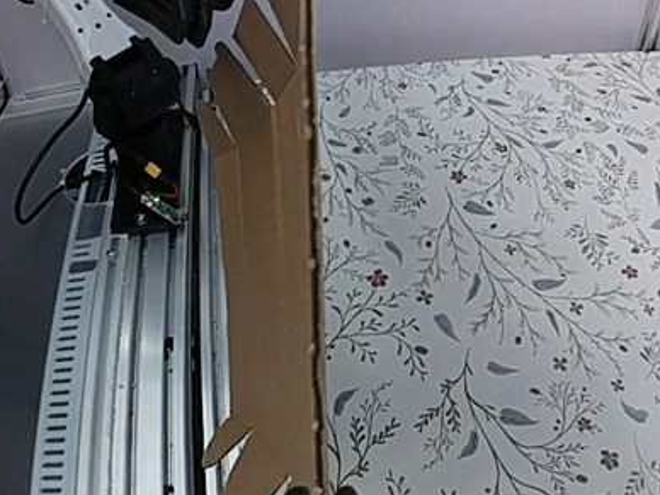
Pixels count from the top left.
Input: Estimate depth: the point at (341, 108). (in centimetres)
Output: 69.4
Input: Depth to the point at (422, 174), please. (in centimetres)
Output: 61.2
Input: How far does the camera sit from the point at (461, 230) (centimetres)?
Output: 55.8
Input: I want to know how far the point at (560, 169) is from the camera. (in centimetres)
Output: 61.3
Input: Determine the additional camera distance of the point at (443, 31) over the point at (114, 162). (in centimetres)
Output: 17.3
